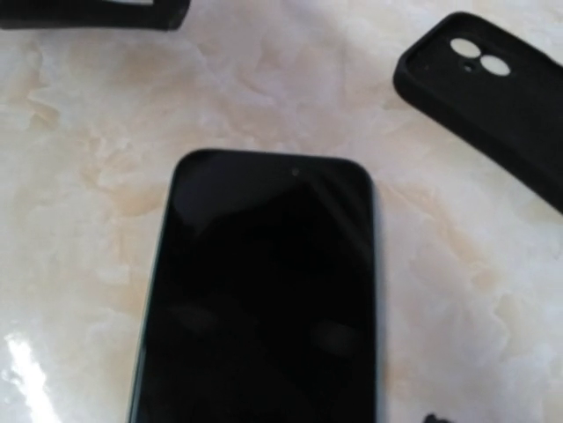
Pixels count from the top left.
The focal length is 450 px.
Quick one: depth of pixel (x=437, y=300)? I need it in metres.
Pixel (x=437, y=300) sits about 0.147 metres away.

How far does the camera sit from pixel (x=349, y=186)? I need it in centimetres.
Close to 15.8 centimetres.

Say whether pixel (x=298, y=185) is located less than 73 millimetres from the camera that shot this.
no

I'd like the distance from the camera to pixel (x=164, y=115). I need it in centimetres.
Depth: 17.9 centimetres.

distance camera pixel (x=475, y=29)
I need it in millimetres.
Looks like 212 millimetres.

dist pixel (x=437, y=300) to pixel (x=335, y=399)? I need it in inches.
Approximately 2.0 inches.

